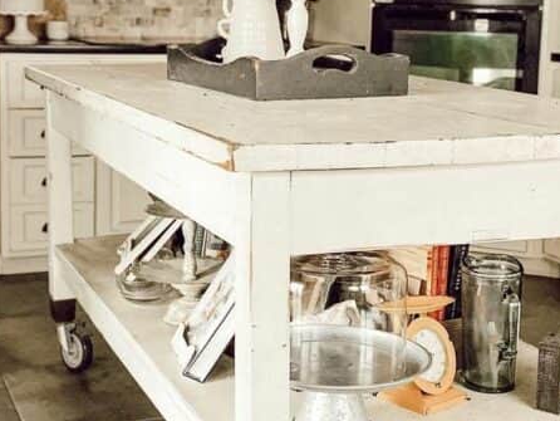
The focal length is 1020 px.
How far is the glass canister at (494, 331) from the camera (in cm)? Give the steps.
Endpoints: (491, 252), (489, 394)
Physical span ~ 26.8 cm
Span in pixels = sqrt((491 - 489)**2 + (394 - 252)**2) = 142 px
Depth = focal length * physical span / span in pixels = 1020 * 26.8 / 142 = 192.5 cm
